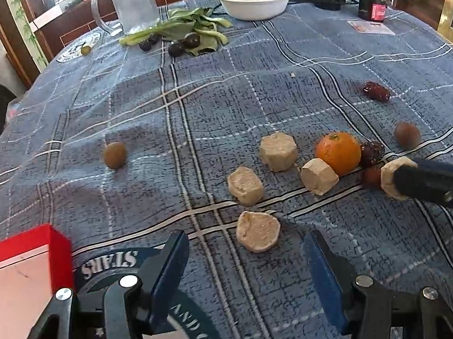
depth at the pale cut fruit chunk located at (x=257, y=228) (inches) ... 5
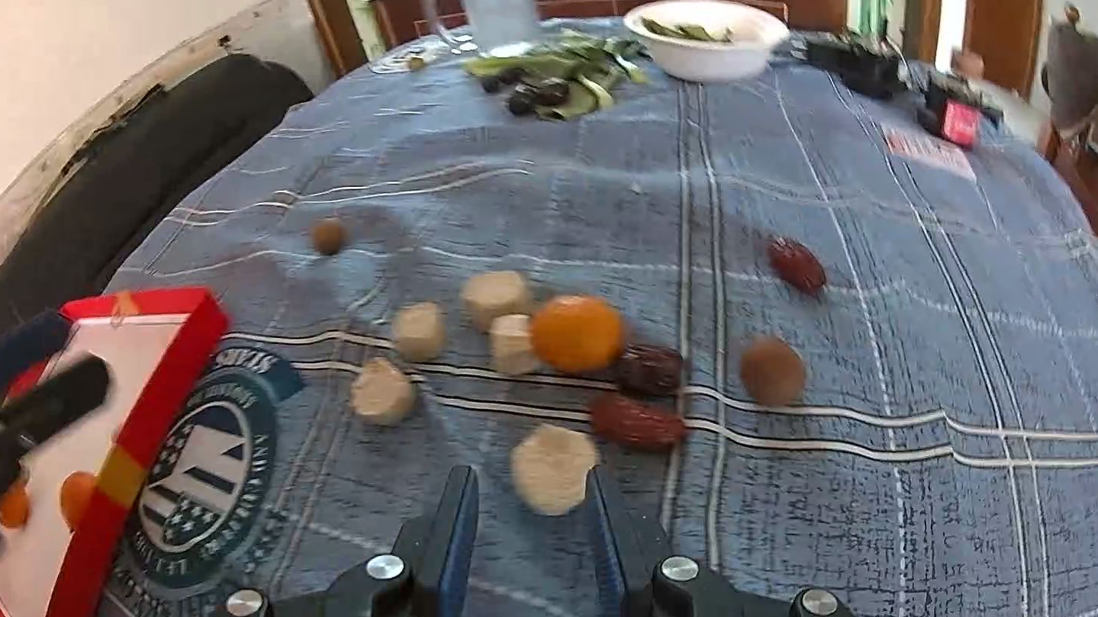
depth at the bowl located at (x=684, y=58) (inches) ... 12
